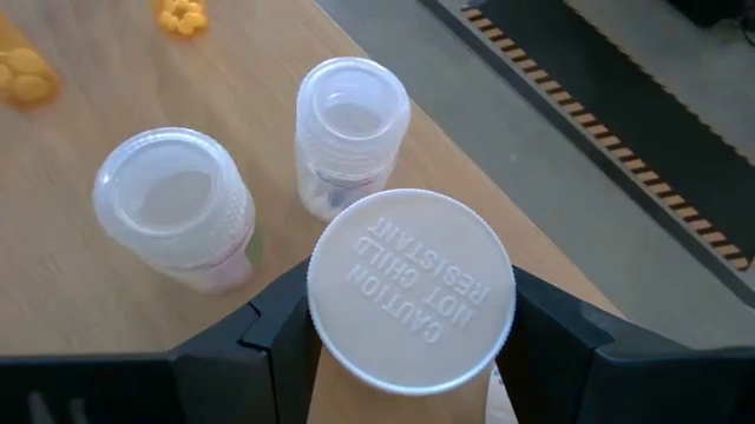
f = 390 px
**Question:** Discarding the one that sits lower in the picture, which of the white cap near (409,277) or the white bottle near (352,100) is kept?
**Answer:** the white bottle

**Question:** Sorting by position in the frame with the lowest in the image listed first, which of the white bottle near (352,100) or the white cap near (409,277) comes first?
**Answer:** the white cap

